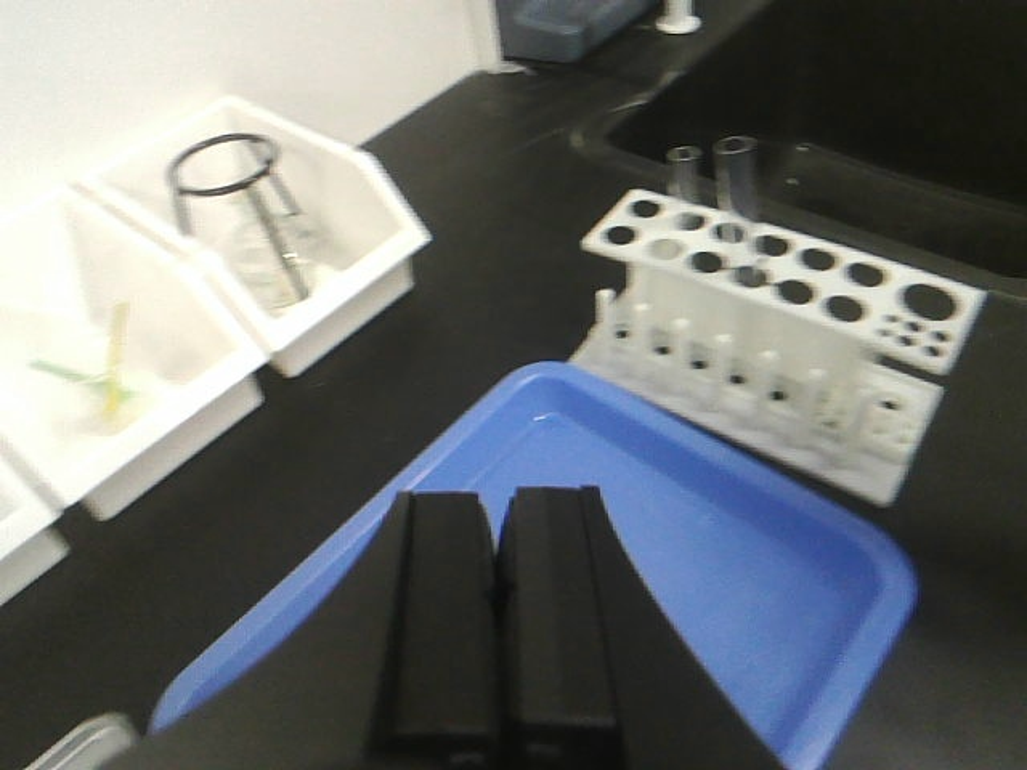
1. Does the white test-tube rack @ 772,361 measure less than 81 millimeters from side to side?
nope
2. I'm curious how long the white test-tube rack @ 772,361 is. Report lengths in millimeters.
Around 289 millimeters, longest side.
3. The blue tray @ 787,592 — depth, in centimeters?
Estimated at 43.2 centimeters.
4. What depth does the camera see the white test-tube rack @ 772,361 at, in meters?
About 0.473 meters.
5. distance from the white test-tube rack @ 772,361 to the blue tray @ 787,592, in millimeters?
About 132 millimeters, straight-line.
